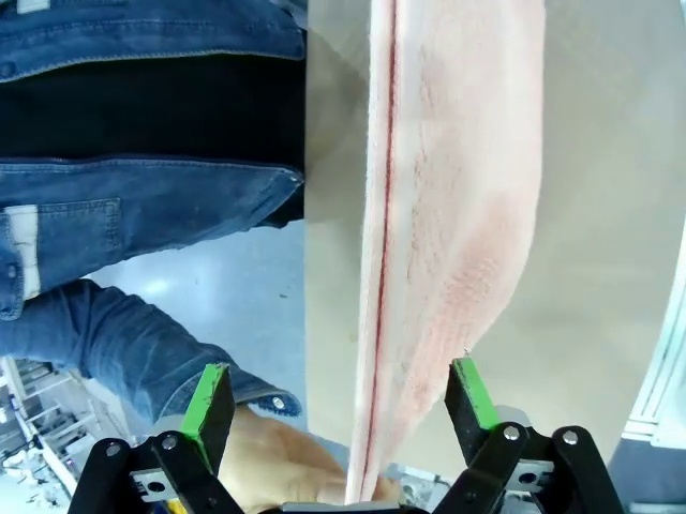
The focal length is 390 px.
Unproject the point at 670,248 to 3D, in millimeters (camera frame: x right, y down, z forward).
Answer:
(450, -19, 397)

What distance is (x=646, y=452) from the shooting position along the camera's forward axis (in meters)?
1.279

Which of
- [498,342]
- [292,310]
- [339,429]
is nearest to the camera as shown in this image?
[498,342]

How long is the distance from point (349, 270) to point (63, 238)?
1.424 feet

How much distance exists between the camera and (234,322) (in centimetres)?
210.1

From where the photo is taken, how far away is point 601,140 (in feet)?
1.366

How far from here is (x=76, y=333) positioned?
1.314 feet

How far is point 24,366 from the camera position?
3.973m

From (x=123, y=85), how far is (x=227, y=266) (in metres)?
1.739

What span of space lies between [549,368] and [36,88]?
29.12 inches

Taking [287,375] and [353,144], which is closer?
[353,144]

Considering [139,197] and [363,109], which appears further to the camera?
[363,109]

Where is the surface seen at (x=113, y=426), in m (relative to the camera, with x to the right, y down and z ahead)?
(-2.582, 1.844, 3.568)

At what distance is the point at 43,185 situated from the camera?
296mm

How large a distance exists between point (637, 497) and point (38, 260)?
8.027 ft

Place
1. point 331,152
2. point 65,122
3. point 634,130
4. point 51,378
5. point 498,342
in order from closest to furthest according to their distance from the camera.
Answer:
point 65,122, point 634,130, point 498,342, point 331,152, point 51,378

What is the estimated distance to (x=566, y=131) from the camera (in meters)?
0.437

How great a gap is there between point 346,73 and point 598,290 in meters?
0.499

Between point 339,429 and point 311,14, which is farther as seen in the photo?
point 339,429

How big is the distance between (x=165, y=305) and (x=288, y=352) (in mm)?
1026

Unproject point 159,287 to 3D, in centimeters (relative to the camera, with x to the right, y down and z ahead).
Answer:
(-122.8, 16.4, 240.4)

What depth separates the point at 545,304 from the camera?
1.654 feet

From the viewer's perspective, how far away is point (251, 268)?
194.4 centimetres
